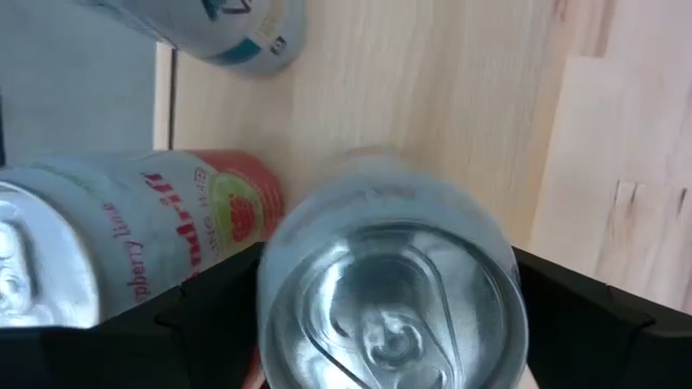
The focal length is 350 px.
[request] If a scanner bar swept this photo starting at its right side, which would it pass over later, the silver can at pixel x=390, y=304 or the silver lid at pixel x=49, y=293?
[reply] the silver lid
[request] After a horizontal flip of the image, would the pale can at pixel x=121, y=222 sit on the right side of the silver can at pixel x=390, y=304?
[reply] yes
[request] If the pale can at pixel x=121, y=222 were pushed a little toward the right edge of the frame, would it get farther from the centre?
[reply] no
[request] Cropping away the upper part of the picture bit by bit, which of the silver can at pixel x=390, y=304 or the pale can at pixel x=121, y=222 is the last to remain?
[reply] the silver can
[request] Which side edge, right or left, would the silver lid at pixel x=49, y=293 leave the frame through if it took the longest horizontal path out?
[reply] right
